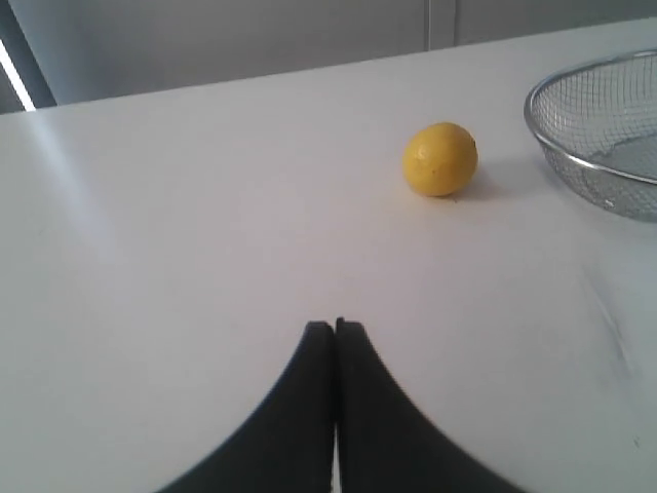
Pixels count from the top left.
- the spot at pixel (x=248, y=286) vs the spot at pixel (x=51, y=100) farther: spot at pixel (x=51, y=100)
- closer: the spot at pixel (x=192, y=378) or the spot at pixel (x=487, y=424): spot at pixel (x=487, y=424)
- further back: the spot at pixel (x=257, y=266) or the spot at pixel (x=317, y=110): spot at pixel (x=317, y=110)
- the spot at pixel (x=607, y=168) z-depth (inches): 13.1
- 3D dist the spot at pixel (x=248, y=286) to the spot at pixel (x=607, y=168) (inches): 10.0
